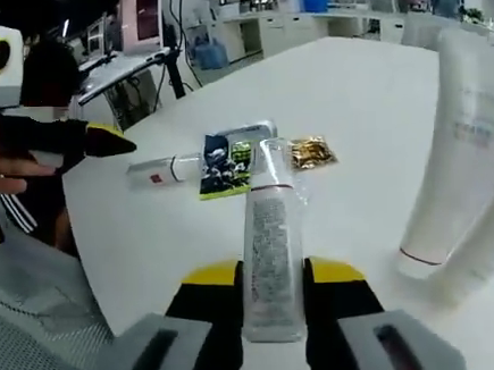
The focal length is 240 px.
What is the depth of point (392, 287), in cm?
16.1
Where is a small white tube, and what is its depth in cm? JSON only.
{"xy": [274, 319], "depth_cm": 8.1}
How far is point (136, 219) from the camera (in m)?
0.260
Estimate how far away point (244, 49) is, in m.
3.619
